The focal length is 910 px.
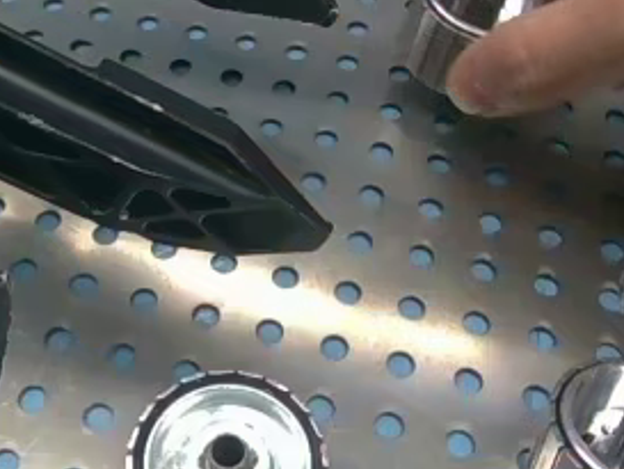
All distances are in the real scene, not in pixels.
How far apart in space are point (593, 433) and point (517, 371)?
3.7cm

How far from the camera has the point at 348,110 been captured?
0.258 m

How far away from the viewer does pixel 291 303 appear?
21.8cm

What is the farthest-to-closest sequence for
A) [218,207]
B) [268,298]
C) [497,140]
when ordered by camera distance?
[497,140] → [268,298] → [218,207]

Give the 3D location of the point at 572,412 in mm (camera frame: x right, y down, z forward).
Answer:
(50, 35, 183)

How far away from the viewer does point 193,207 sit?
6.65 inches

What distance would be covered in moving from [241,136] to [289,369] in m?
0.062

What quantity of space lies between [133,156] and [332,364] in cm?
7.6

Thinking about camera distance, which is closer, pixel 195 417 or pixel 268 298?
pixel 195 417

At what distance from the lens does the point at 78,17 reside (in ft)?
0.884

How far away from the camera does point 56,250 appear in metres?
0.219

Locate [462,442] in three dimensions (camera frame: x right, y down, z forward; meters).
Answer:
(0.032, 0.045, 0.203)

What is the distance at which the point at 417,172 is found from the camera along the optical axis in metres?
0.247

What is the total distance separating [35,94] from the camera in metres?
0.154

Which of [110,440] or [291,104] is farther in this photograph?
[291,104]

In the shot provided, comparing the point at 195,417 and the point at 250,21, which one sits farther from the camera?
the point at 250,21

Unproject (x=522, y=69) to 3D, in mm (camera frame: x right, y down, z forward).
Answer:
(46, -36, 202)

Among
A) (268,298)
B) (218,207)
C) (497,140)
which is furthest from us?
(497,140)

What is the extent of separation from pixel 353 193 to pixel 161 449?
0.316 ft

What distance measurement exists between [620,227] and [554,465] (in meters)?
0.085

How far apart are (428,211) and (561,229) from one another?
34 millimetres

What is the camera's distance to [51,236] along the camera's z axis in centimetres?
22.1

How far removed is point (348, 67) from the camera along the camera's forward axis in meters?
0.270
